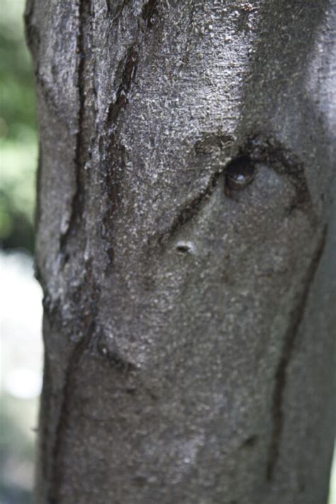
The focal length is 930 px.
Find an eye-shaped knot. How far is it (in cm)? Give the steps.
Position in the image: (239, 174)
Opposite edges: (227, 195), (249, 157)
Span in pixels = √((249 - 227)² + (195 - 157)²) = 44 px
Physical span ≈ 3.2 cm
Distance from the camera = focal length × physical span / span in pixels = 930 × 3.2 / 44 = 67.6 cm
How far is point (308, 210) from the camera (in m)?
0.710
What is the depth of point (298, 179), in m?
0.697
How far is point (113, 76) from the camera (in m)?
0.661
